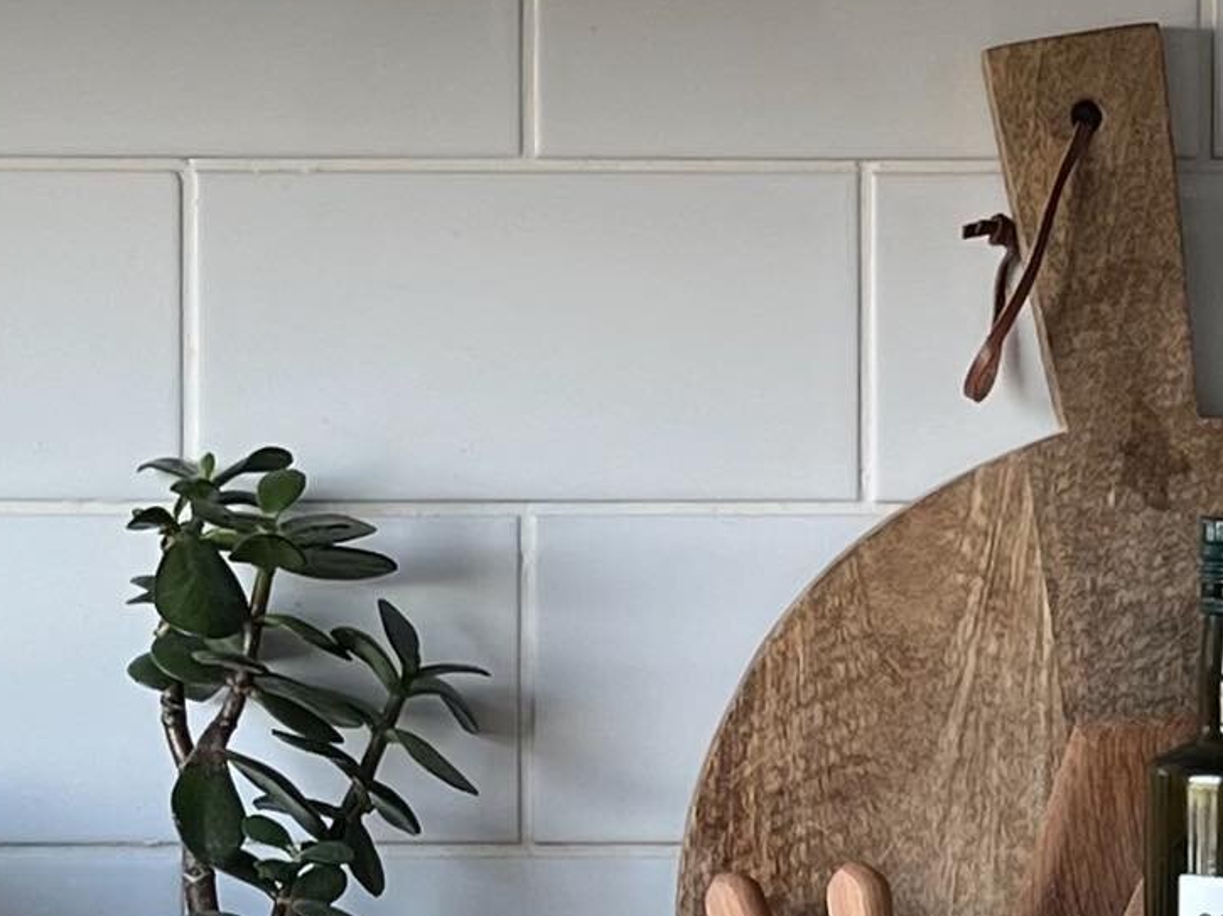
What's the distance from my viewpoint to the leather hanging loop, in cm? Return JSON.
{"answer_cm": 144}

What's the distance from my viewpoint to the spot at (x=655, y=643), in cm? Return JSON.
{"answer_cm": 145}

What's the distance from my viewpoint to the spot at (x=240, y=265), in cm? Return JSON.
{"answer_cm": 144}

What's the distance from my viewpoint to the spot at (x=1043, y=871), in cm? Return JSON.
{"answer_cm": 143}

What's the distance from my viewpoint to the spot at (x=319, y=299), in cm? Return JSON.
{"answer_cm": 144}

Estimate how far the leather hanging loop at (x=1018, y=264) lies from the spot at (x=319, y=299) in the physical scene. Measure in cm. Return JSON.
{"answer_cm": 21}

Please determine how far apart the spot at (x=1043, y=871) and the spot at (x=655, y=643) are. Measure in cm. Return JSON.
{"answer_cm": 13}

